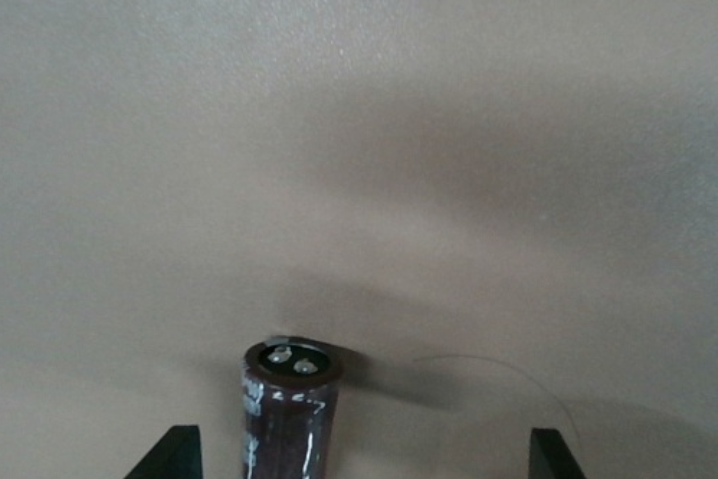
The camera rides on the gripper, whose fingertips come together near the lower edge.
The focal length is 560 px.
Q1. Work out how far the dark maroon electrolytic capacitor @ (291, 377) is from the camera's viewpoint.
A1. about 6.2 inches

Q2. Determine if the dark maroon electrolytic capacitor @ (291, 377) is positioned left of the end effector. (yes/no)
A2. yes

